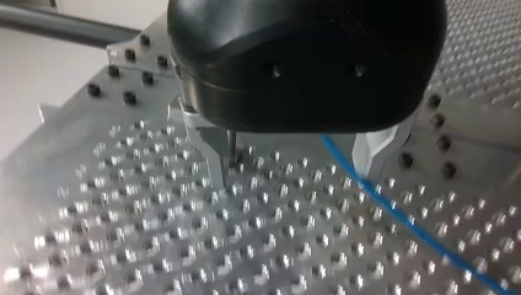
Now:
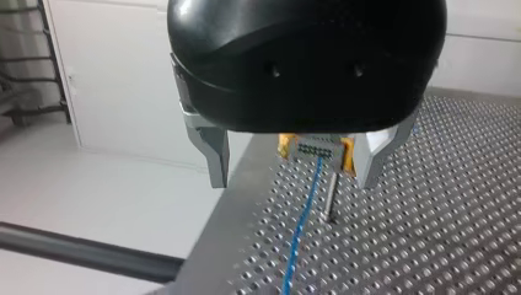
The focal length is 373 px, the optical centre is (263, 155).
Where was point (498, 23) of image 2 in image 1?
out of view
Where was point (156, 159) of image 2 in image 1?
hidden
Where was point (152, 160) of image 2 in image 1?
hidden
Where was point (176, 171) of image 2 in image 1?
hidden
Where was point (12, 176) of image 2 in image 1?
out of view
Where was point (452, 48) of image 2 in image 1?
out of view
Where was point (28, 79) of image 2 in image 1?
out of view
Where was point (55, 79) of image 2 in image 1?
out of view
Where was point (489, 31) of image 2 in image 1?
out of view
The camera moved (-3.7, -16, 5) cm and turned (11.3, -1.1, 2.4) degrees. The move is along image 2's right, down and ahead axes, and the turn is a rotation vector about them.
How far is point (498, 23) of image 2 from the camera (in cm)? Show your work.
Match in image 1: out of view, so can't triangulate
Estimated depth ≈ 115.6 cm
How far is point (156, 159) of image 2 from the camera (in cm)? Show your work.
Match in image 1: hidden, so can't triangulate
Estimated depth ≈ 173.6 cm
